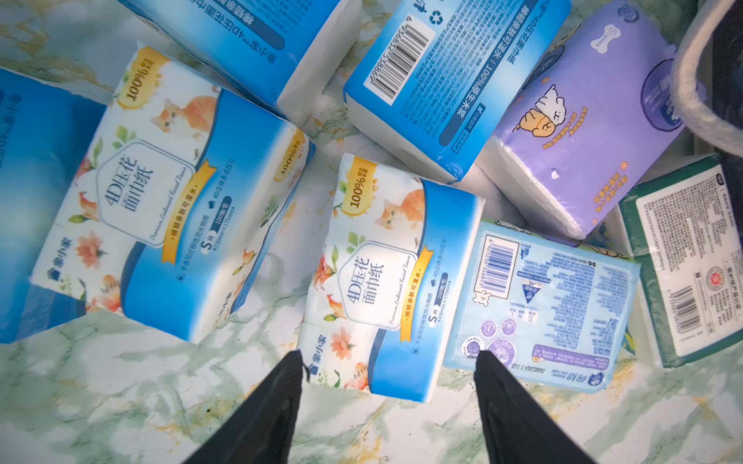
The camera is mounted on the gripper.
Q: Counting objects from the left edge of the photo, would the lilac pack near [589, 123] be counted before the blue pack near [439, 76]? Format: JSON
A: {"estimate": "no"}
Q: To shrink the gap between the blue pack near [439, 76] and the lilac pack near [589, 123], which way in the picture should the blue pack near [439, 76] be slid, left or right? Format: JSON
A: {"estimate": "right"}
